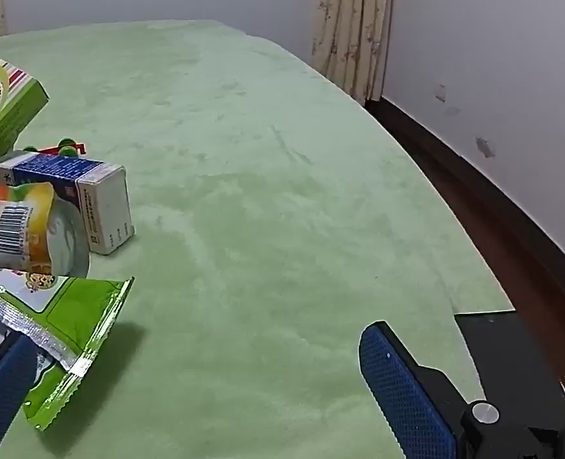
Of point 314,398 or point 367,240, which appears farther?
point 367,240

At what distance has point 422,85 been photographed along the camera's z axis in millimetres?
2159

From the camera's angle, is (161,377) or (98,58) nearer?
(161,377)

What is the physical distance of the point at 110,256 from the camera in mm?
240

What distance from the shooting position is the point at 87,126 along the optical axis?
0.426 metres

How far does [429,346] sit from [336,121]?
1.182ft

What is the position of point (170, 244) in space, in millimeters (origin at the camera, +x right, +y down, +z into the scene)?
(-74, 10, 259)

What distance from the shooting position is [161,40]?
99.9 cm

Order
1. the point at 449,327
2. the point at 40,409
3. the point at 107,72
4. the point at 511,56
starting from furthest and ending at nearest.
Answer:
the point at 511,56
the point at 107,72
the point at 449,327
the point at 40,409

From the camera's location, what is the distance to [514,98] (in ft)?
4.963

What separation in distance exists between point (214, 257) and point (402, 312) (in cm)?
12.3

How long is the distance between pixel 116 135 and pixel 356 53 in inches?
90.87

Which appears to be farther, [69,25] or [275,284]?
[69,25]

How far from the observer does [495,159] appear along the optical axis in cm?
169.4

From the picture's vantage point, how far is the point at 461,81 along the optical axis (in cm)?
183.6

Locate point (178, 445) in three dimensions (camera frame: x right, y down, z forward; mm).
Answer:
(-40, 91, 148)

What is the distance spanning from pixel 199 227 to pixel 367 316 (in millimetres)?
130

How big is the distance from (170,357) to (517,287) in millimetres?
1556

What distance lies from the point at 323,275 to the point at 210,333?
3.37 inches

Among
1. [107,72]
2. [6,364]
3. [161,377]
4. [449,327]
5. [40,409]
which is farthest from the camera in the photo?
[107,72]

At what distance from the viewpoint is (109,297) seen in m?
0.162

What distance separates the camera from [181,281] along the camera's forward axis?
23.2 centimetres

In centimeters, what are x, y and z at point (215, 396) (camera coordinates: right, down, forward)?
(-2.8, 7.6, 17.1)
